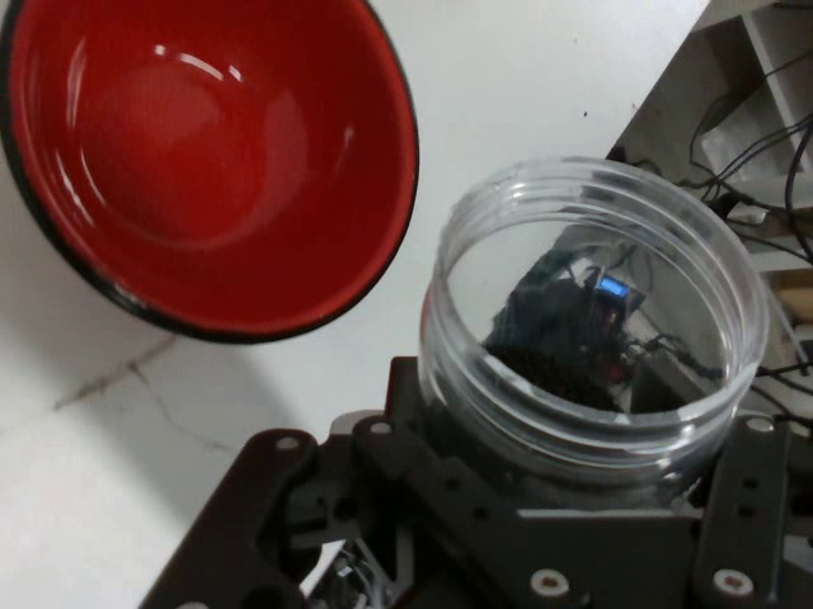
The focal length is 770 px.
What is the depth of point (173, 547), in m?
0.324
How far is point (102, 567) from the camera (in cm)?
30.6
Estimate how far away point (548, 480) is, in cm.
14.3
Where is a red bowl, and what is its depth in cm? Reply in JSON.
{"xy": [203, 152], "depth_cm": 31.8}
